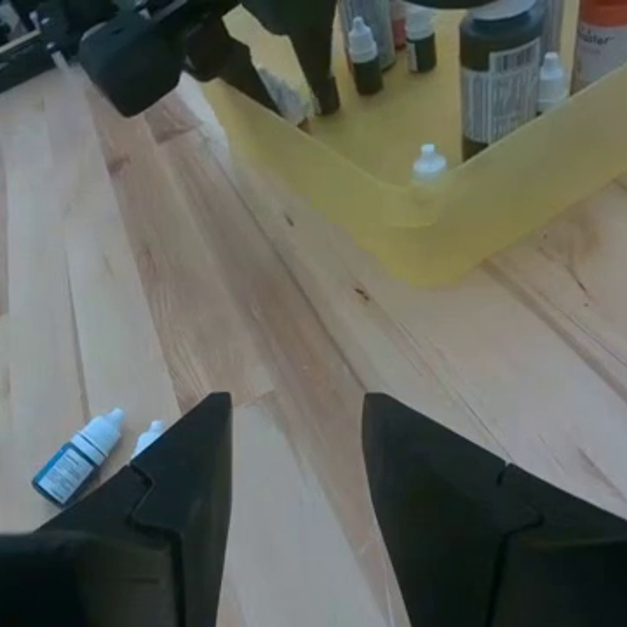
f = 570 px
1. I need to line up with the white cap located at <359, 37>. How far sideways?
right: 6.2 centimeters
2. how much left or right till im lined up with the yellow bin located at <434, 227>
right: 6.6 centimeters
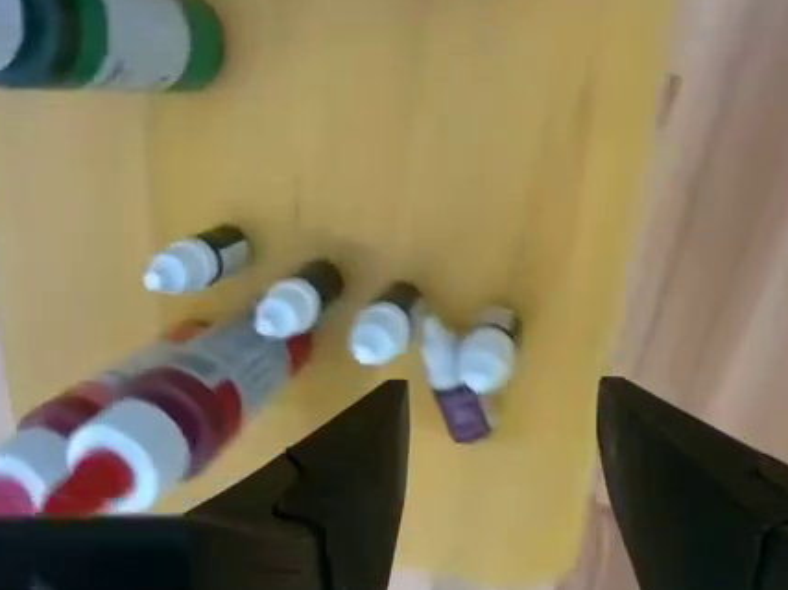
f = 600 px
3. I need to line up with the yellow tray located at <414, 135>. How far sideways?
left: 2.4 centimeters
4. how much left or right till im lined up with the white cap located at <130, 430>
left: 9.5 centimeters
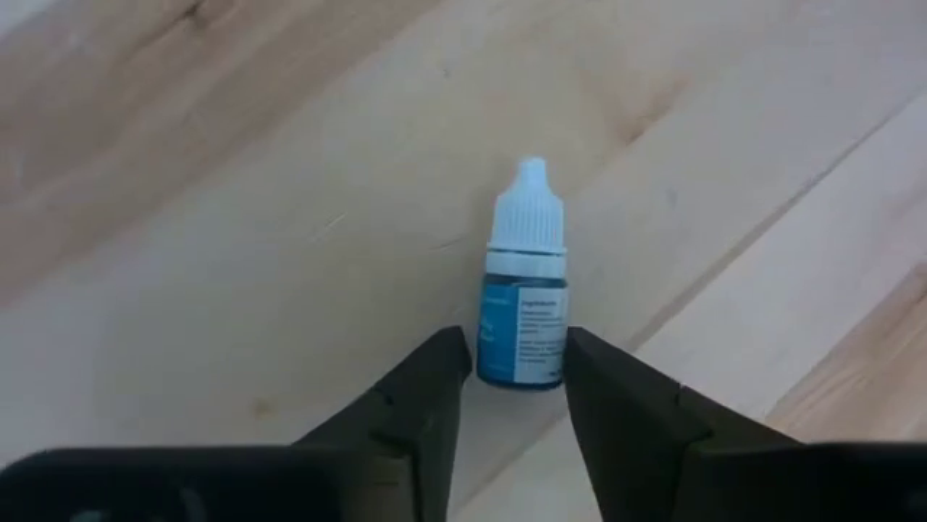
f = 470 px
5. I need to line up with the bottle. How far sideways?
right: 0.1 centimeters
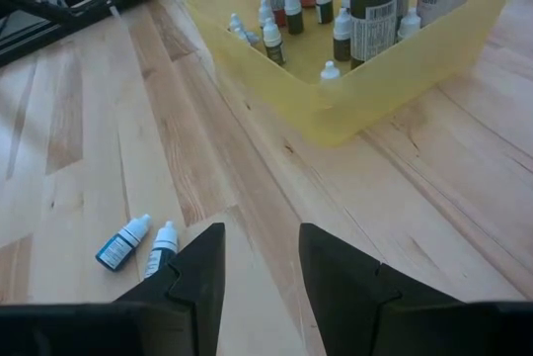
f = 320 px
6. I need to line up with the small whitish food coloring bottle located at <273, 44>. How far sideways?
right: 3.1 centimeters
